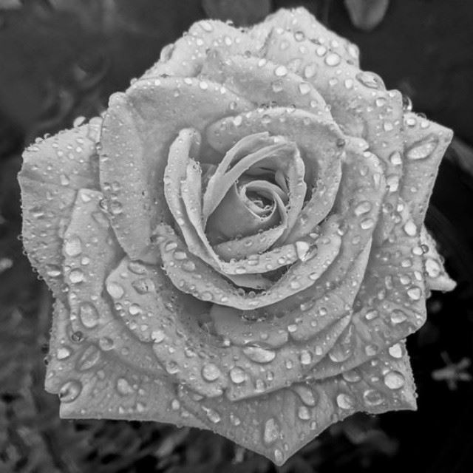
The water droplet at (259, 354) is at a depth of nineteen centimetres.
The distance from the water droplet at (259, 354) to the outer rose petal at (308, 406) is two centimetres.
